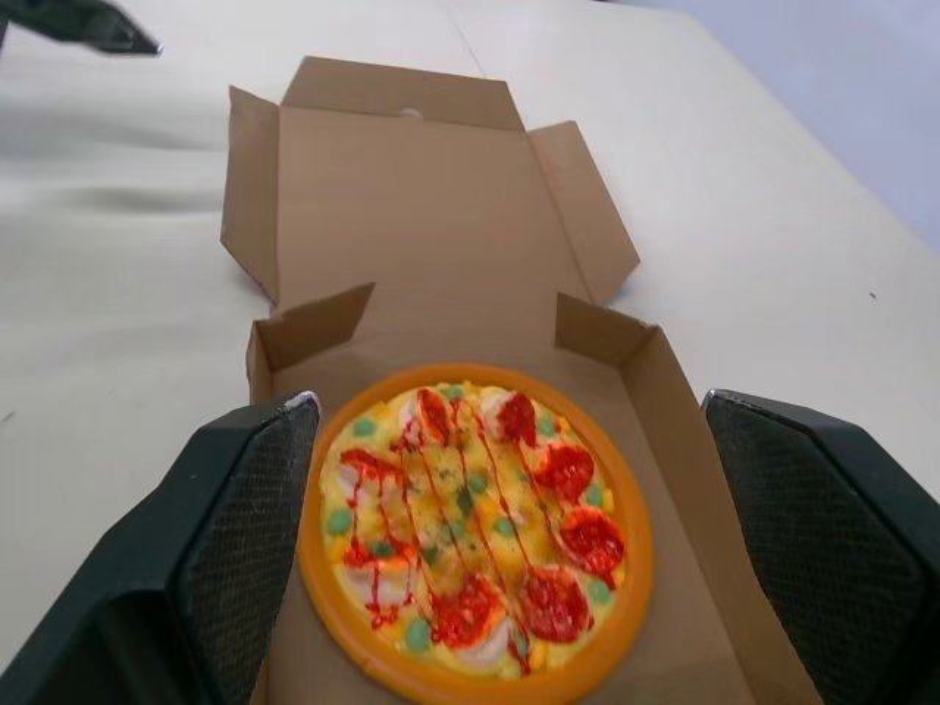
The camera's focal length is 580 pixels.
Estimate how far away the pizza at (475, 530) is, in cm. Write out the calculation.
Real size ≈ 13.4 cm
Edge pixels: (332, 571), (612, 492)
Size in pixels = sqrt((612 - 332)^2 + (571 - 492)^2) = 291 px
Distance from the camera = focal length * real size / size in pixels = 580 * 13.4 / 291 = 26.7 cm
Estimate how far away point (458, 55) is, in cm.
57.1
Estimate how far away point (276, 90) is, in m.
0.461
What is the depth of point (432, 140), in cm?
46.0
